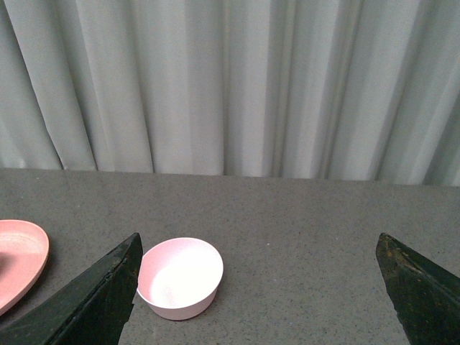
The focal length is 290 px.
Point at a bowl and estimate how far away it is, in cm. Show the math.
Pixel: (180, 277)
Endpoints: (169, 320), (190, 237)
Apparent span = √((190 - 169)² + (320 - 237)²) = 86 px
Actual span ≈ 11.9 cm
Distance = focal length × actual span / apparent span = 290 × 11.9 / 86 = 40.1 cm
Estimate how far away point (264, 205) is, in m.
0.606
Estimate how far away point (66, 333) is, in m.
0.061
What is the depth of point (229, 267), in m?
0.460
